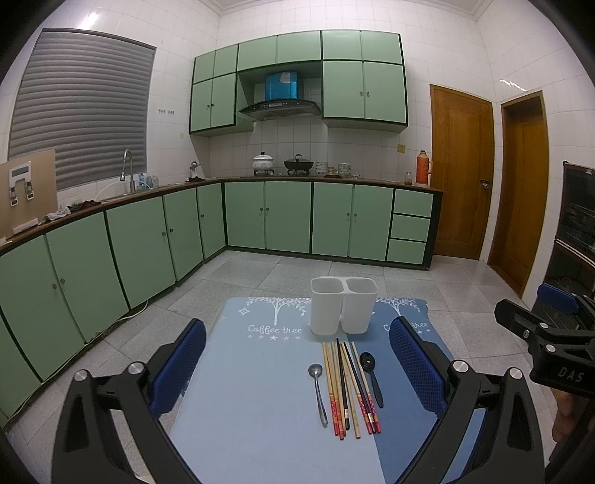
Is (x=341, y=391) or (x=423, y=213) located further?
(x=423, y=213)

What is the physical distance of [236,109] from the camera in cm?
200.7

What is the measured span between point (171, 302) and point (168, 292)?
0.552ft

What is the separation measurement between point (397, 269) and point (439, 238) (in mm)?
865

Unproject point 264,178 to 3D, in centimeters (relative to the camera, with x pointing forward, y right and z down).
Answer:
(209.2, -31.9, -72.1)

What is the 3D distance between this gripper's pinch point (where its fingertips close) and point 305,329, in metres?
0.444

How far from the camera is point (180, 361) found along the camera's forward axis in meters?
0.083

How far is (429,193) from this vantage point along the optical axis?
5.680ft

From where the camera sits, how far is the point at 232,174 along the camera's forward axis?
8.926 ft

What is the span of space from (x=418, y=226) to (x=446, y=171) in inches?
35.68

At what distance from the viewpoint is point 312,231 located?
2.164m

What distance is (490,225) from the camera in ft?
6.700

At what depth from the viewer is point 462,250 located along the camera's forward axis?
230.6cm

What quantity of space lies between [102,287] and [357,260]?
6.930 feet

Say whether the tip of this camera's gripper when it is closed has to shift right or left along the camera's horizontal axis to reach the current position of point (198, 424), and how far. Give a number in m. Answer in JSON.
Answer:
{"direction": "left", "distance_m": 0.169}

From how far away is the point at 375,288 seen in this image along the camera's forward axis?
504mm

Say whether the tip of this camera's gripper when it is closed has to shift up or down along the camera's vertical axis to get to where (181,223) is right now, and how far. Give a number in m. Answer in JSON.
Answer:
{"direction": "up", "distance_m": 0.278}

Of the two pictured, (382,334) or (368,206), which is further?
(368,206)

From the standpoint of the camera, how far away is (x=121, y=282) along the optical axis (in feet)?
3.797

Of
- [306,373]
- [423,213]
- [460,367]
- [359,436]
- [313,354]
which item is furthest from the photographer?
[423,213]

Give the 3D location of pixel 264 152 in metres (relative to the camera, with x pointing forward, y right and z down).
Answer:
(2.524, -0.393, -1.211)

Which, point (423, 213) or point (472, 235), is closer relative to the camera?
point (423, 213)

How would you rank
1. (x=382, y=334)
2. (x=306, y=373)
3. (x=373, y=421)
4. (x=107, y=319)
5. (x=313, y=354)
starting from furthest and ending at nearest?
(x=107, y=319)
(x=382, y=334)
(x=313, y=354)
(x=306, y=373)
(x=373, y=421)

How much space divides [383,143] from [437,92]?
1.004m

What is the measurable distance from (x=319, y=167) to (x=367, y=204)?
0.575 metres

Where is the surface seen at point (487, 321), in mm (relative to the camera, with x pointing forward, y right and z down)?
(1200, 1410, 502)

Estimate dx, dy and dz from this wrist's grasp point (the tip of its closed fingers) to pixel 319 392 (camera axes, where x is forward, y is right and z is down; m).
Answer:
(0.238, 0.042, 0.224)
